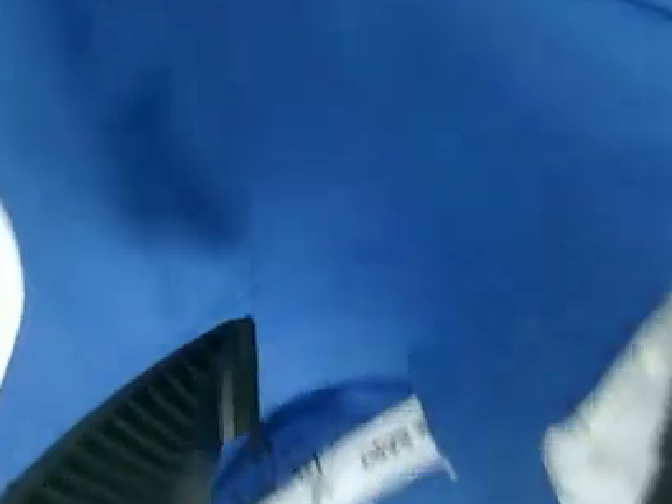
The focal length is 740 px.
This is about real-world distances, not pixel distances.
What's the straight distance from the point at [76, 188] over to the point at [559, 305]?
Approx. 113 mm
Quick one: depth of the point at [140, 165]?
Approx. 166 mm
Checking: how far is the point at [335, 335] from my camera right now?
Approx. 174 mm
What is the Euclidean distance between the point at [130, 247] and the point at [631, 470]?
Approx. 128 mm
